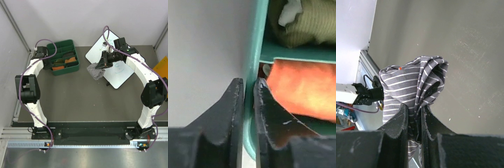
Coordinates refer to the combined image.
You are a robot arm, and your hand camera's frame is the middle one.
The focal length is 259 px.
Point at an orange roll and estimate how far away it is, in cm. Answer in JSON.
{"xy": [330, 90], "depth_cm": 16.6}
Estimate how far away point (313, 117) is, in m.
0.18
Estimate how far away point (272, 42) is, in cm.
18.2
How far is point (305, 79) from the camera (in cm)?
16.3
